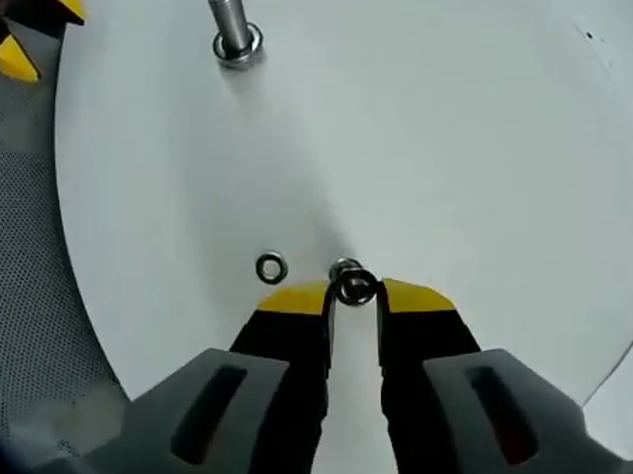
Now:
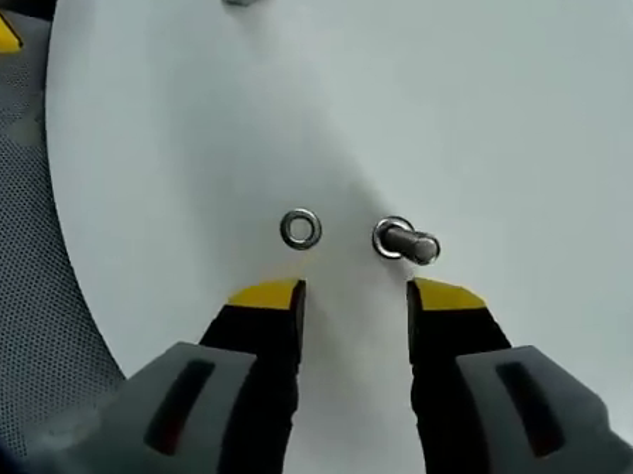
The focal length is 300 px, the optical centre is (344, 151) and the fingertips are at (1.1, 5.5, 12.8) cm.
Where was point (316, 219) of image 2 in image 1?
[283, 261]
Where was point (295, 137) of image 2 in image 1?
[278, 187]
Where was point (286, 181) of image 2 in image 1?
[264, 227]
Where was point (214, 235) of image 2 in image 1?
[204, 264]
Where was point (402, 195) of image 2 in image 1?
[367, 235]
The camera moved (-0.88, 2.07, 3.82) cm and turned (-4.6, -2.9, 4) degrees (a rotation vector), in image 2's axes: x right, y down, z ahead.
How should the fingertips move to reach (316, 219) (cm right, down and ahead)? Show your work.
Same point in image 1: (283, 261)
Lens distortion: too large to triangulate
Depth by eye ≈ 14.0 cm
Right of the camera = (x − centre x) × depth / focal length = (316 − 344) × 14.0 / 300 = -1.3 cm
Down from the camera = (y − centre y) × depth / focal length = (219 − 151) × 14.0 / 300 = 3.2 cm
From the fingertips = (right, down, depth) − fingertips = (-1.3, 3.2, 14.0) − (1.1, 5.5, 12.8) = (-2.4, -2.3, 1.2) cm
Would closing now pinch that exact spot? no
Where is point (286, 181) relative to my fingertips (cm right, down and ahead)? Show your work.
Same point in image 1: (264, 227)
Lens distortion: too large to triangulate
Depth by eye ≈ 14.4 cm
Right of the camera = (x − centre x) × depth / focal length = (286 − 344) × 14.4 / 300 = -2.8 cm
Down from the camera = (y − centre y) × depth / focal length = (181 − 151) × 14.4 / 300 = 1.4 cm
From the fingertips = (right, down, depth) − fingertips = (-2.8, 1.4, 14.4) − (1.1, 5.5, 12.8) = (-3.9, -4.1, 1.6) cm
Would closing now pinch that exact spot? no
